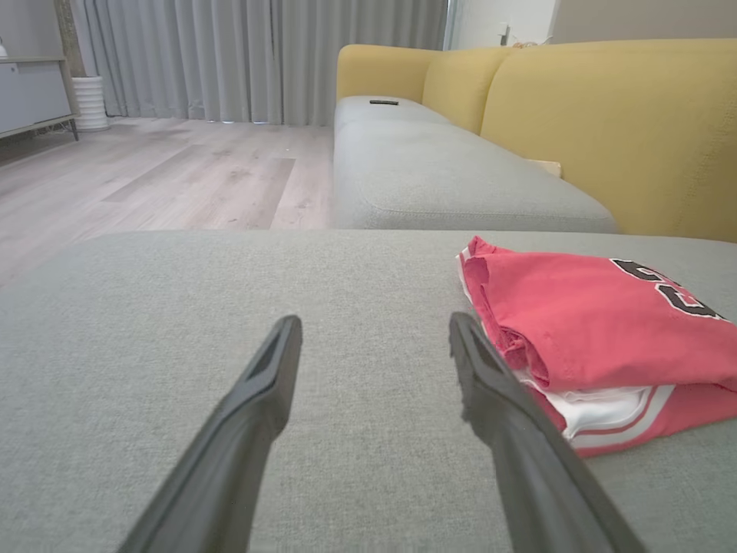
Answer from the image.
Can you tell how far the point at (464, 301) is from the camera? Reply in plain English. The depth is 1.1 feet.
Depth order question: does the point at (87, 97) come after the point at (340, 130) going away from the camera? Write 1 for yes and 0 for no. 1
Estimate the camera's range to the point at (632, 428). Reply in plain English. Depth: 0.7 feet.
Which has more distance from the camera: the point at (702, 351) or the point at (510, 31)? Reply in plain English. It would be the point at (510, 31).
